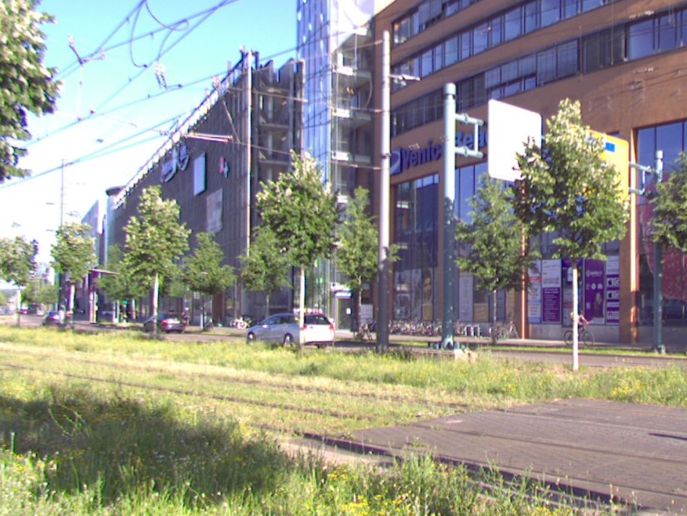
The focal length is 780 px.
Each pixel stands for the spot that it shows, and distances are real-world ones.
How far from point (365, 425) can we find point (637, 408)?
15.8ft

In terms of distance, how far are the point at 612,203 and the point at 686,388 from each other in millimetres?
4885

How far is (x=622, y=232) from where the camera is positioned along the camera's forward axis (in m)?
17.2

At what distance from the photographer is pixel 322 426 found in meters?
11.4

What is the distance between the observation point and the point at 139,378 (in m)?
20.7

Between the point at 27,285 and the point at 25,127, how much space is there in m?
46.4

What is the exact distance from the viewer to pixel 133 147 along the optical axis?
21.2 m

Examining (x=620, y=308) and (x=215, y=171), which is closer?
(x=620, y=308)

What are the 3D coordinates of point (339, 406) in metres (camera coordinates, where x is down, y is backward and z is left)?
(2.54, -13.88, 0.04)

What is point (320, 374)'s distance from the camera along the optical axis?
20069 millimetres

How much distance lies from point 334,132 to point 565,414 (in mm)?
48712

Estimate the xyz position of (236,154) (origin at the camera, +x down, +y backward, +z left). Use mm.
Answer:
(-9050, -74092, 9306)

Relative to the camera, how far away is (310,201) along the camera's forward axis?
25719 millimetres

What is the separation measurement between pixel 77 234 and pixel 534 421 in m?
37.5

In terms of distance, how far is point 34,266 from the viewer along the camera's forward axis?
53.8 m

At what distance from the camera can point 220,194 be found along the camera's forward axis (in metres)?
79.2

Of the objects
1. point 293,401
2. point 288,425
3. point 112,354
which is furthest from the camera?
point 112,354

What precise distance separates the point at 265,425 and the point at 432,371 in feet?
21.6

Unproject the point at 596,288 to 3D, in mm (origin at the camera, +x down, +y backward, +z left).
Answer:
(1508, -38656, -12976)

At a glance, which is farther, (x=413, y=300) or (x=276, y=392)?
(x=413, y=300)

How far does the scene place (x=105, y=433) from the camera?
31.8ft

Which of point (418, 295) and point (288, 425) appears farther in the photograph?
point (418, 295)

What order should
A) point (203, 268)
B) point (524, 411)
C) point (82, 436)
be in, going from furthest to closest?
point (203, 268) → point (524, 411) → point (82, 436)
